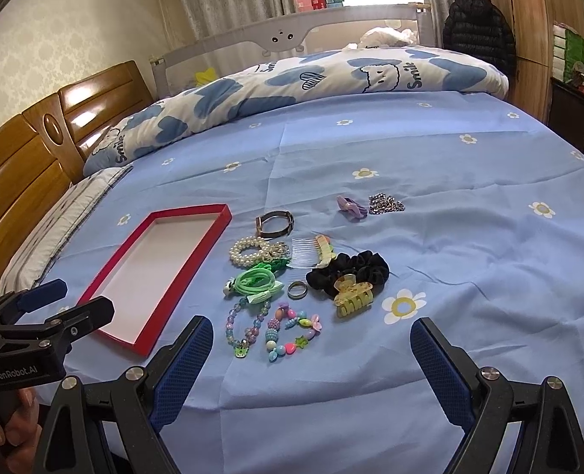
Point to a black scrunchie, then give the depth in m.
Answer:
(356, 273), 0.272 m

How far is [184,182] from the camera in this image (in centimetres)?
63.6

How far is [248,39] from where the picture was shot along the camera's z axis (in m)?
1.312

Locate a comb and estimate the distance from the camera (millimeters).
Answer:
(307,253), 345 millimeters

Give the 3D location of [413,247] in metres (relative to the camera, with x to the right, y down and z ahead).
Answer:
(0.152, 0.013, 0.305)

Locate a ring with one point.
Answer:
(296,289)

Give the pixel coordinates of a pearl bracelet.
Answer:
(248, 253)

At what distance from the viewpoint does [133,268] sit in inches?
16.34

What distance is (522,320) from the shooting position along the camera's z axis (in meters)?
0.177

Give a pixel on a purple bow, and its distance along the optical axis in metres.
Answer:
[350, 204], 0.383 metres

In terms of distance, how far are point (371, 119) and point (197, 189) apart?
0.514m

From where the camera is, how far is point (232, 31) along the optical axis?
50.21 inches

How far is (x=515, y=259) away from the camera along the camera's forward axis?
239 mm

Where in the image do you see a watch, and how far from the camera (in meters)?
[274, 223], 0.414 meters

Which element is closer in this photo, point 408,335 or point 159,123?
point 408,335

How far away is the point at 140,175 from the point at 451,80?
1.227 metres

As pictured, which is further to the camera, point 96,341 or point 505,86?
point 505,86

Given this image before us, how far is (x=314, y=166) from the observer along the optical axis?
0.524m

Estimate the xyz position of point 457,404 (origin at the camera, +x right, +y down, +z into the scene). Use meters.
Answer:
(0.053, 0.054, 0.060)

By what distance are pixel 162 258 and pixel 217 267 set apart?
125 mm

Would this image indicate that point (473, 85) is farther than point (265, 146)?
Yes

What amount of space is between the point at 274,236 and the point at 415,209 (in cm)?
21.5

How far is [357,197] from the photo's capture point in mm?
418
